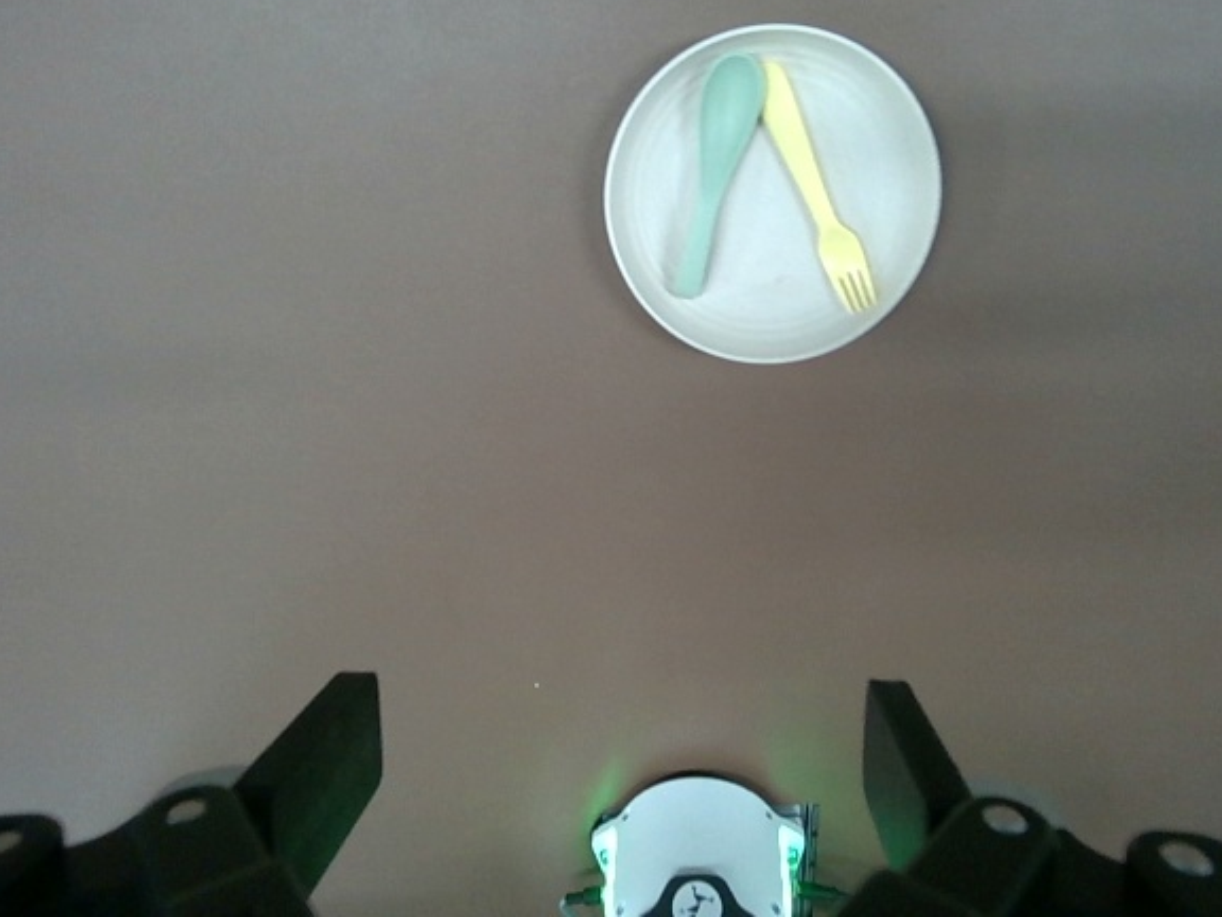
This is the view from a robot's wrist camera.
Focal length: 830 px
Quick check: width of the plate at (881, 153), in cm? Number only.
20.4
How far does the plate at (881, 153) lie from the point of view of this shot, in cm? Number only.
49.7
